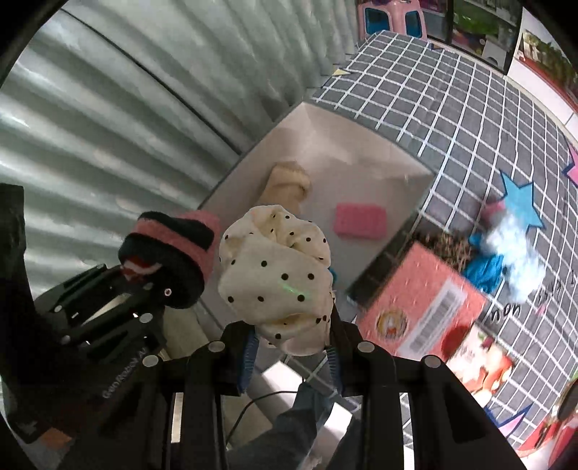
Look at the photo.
Of the two, the surface at (285,409) and the red carton at (426,307), which one is farther back?
=> The surface at (285,409)
How far apart are the surface at (207,69) and the red carton at (426,307) in real space, point to point (centimetres)?
=> 87.8 centimeters
Tell me which of the surface at (207,69) and the surface at (429,119) sits nearer to the lens.
=> The surface at (429,119)
Depth of the surface at (410,229) from the viewer (centimetres)?
=> 27.6 centimeters
